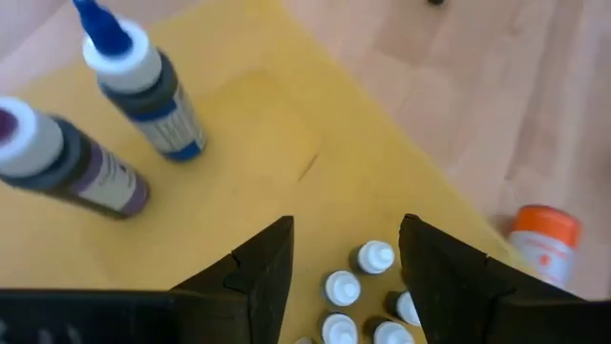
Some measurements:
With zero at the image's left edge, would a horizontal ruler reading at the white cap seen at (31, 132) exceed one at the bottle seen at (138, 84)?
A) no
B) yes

A) no

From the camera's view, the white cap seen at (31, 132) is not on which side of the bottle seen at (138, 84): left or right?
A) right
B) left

A) right

